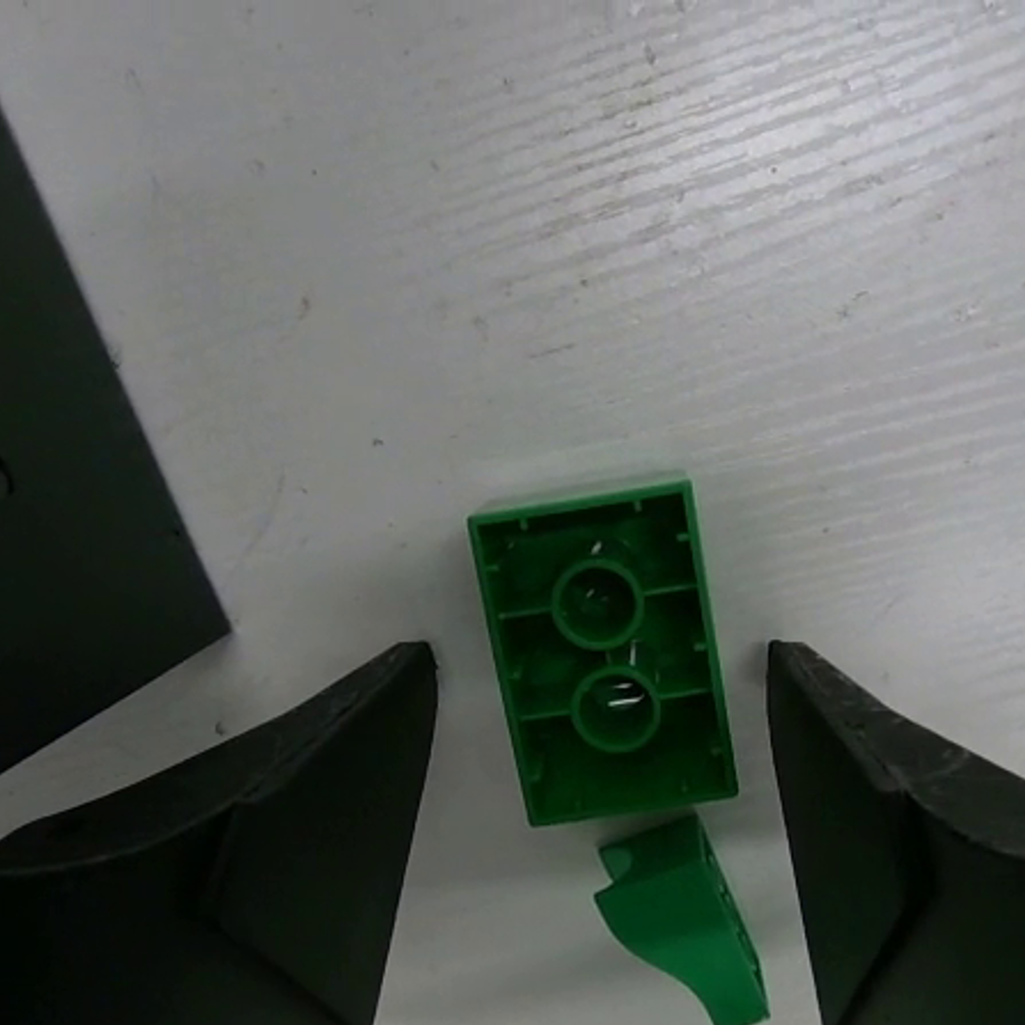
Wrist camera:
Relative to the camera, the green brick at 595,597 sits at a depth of 13.2 centimeters.
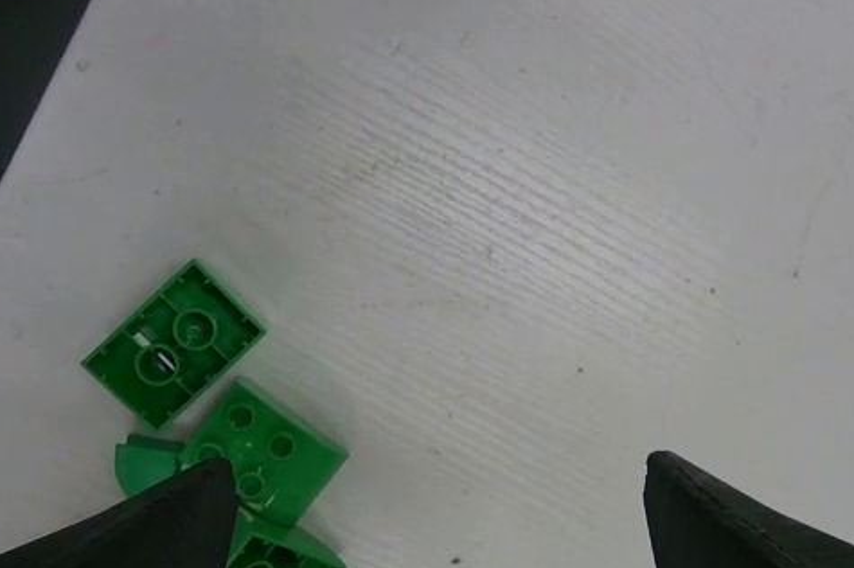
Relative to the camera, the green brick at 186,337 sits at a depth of 22.3 centimeters.
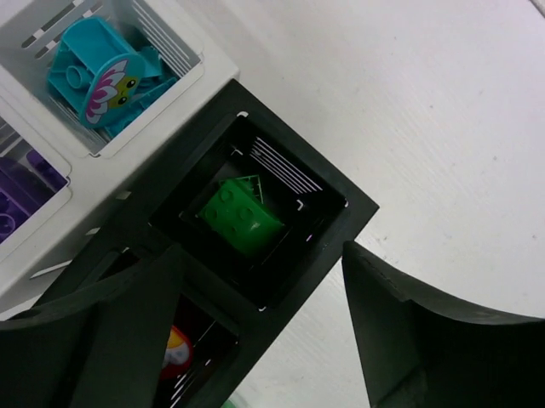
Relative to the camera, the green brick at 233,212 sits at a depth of 24.9 centimeters.
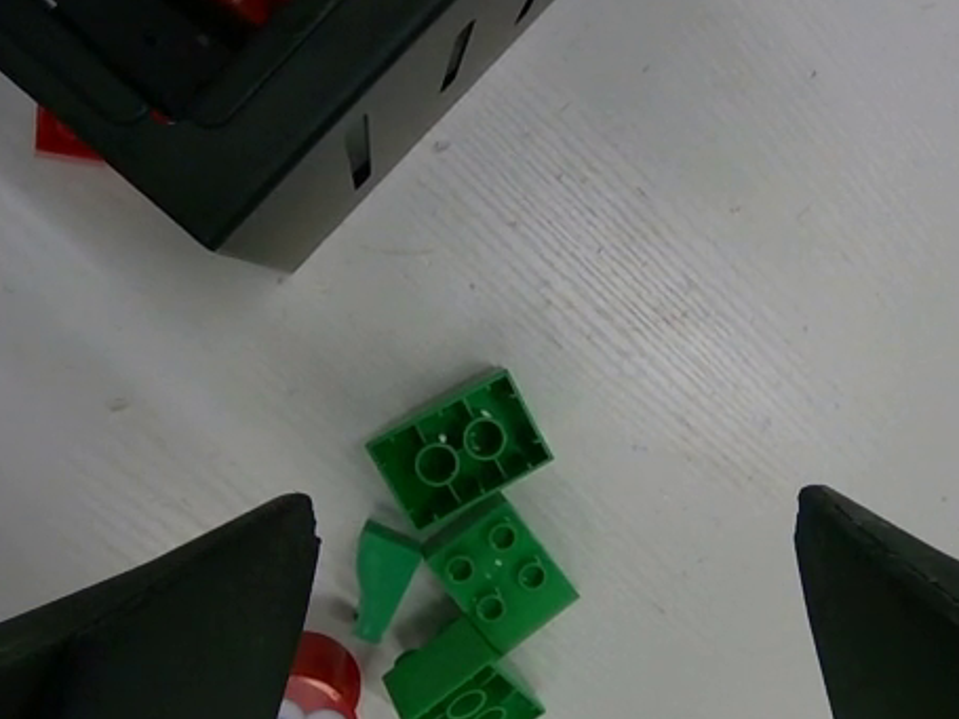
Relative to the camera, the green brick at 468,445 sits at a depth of 25.4 centimeters.
